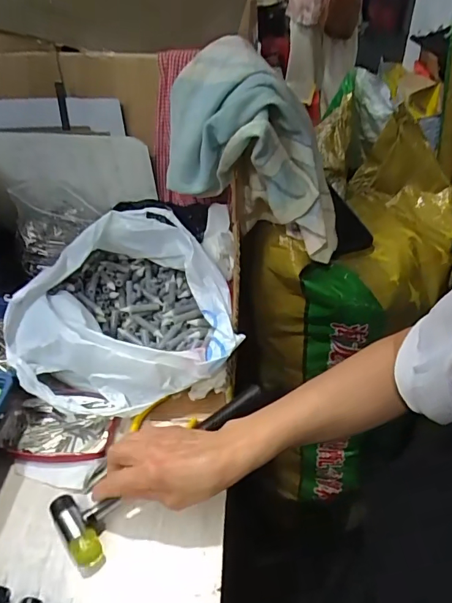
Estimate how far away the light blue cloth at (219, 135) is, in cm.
49.3
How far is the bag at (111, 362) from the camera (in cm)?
53.3
